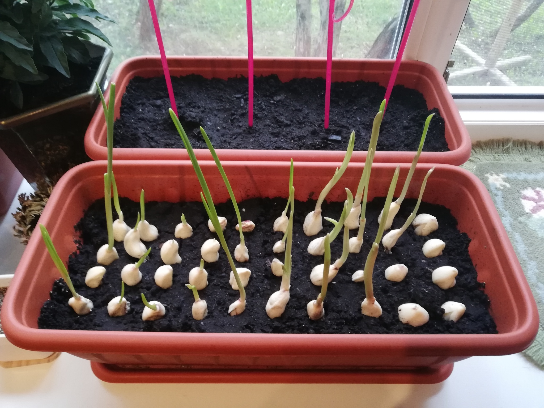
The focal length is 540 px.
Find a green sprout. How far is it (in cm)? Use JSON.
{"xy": [58, 260], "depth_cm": 39.9}
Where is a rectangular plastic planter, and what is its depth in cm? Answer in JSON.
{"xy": [289, 73], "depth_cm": 64.7}
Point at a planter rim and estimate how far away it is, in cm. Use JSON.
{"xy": [279, 339], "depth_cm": 39.0}
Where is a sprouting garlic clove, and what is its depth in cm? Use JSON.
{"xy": [413, 314], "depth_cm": 43.4}
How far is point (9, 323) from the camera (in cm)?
39.6
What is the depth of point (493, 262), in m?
0.457
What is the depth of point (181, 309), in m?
0.448
